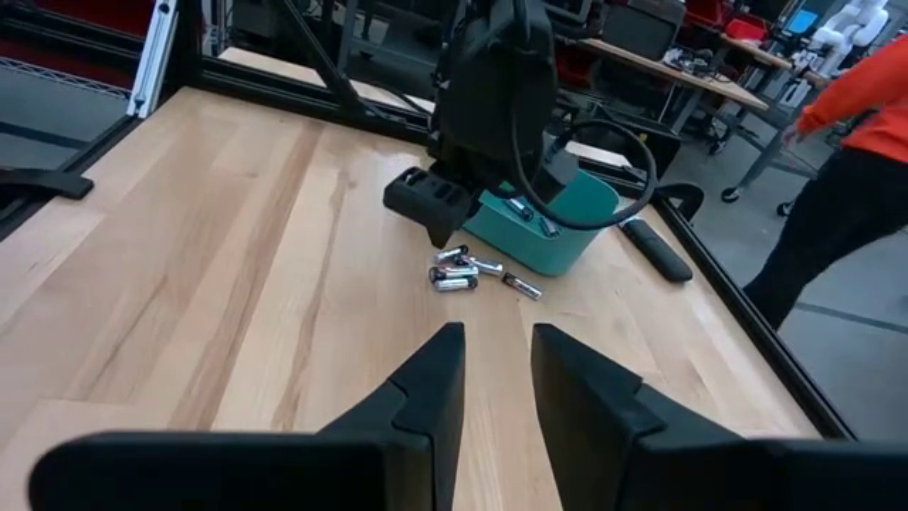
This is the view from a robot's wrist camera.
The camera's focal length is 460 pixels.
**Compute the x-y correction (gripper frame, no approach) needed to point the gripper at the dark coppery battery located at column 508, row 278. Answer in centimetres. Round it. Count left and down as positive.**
[-4, 13]

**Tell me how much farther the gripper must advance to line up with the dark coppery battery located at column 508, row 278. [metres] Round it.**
0.34

